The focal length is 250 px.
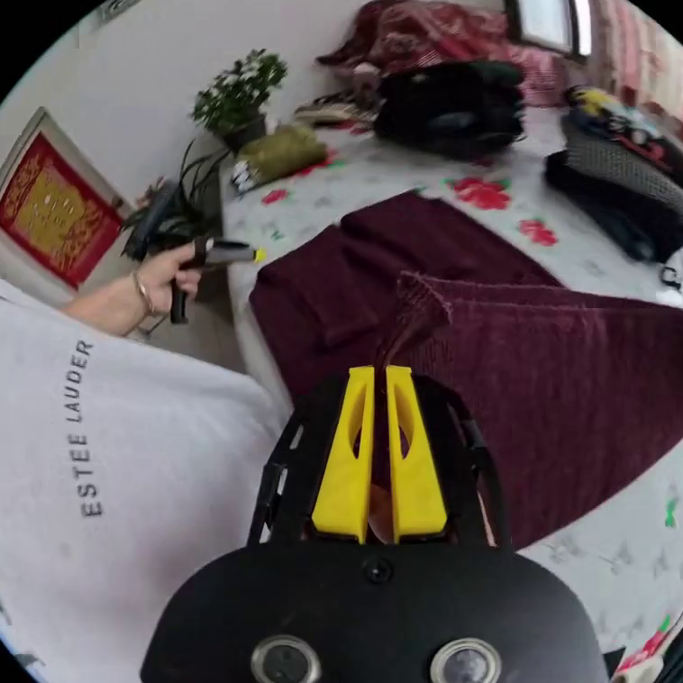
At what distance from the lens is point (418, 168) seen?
0.764 m

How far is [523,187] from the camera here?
0.625 m

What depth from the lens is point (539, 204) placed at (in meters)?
0.578

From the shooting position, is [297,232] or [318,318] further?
[297,232]

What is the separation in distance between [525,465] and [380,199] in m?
0.779

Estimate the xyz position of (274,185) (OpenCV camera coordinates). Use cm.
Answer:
(-28.2, -63.9, 92.0)

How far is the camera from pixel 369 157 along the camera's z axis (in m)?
0.864

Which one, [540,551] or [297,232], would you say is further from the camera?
[297,232]

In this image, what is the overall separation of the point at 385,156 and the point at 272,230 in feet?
1.758

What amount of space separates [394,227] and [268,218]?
449 mm

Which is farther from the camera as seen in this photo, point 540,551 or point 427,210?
point 427,210

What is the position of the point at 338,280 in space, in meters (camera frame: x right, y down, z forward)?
(-0.008, -0.135, 0.555)

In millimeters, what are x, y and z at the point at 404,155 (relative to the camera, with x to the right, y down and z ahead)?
(220, -733, 826)

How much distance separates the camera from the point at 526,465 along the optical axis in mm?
304

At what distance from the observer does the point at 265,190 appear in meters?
0.920

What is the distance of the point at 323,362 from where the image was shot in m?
0.483

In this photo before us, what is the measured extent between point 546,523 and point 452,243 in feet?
2.047

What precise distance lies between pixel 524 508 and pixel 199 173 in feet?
6.687

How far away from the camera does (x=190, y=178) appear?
1.252 metres

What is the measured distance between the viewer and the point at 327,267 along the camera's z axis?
581mm

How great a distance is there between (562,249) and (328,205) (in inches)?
27.60
